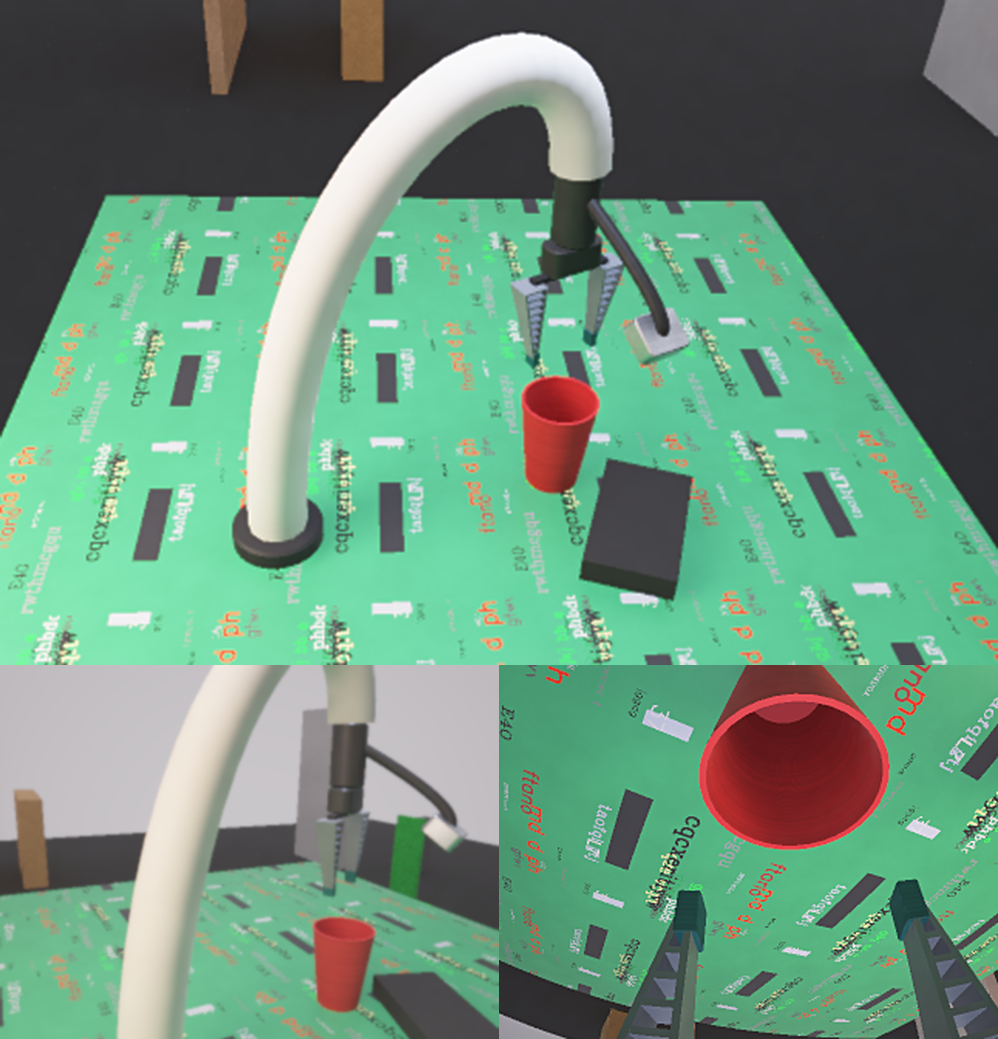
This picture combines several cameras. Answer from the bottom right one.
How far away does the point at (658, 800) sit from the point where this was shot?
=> 30.8 centimetres
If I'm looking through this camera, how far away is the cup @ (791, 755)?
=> 22.8 centimetres
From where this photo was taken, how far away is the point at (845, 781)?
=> 19.1 centimetres
